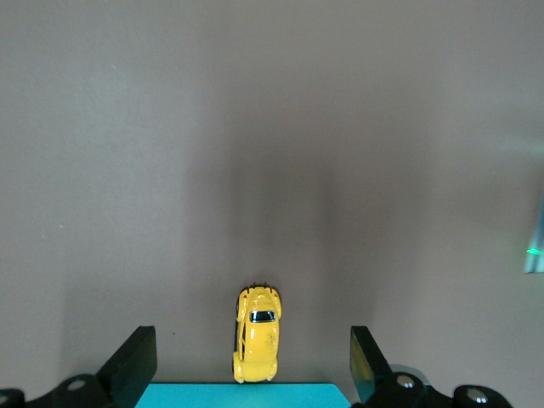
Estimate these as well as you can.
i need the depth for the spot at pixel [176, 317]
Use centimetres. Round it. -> around 34 centimetres
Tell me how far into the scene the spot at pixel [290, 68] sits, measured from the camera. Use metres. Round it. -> around 0.32 metres
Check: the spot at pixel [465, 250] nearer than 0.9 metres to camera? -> yes
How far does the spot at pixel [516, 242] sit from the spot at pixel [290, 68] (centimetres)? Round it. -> around 36 centimetres
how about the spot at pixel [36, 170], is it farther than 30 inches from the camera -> no
